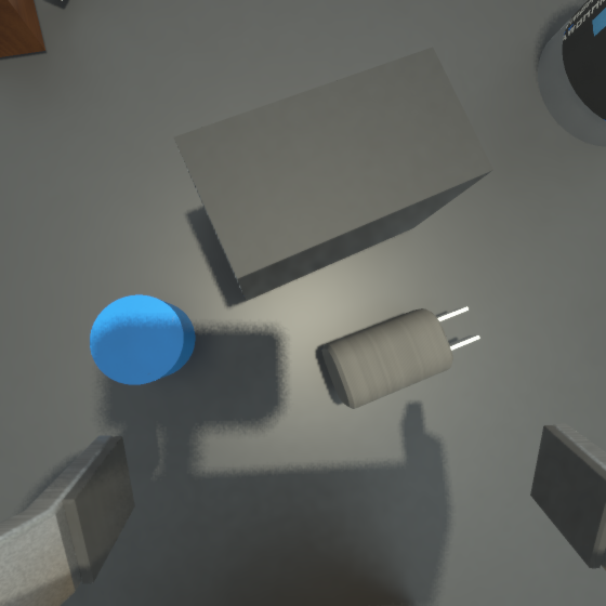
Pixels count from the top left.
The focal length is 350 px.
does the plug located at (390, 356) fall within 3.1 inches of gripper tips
yes

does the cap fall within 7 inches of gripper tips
yes

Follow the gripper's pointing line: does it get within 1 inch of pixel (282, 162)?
no

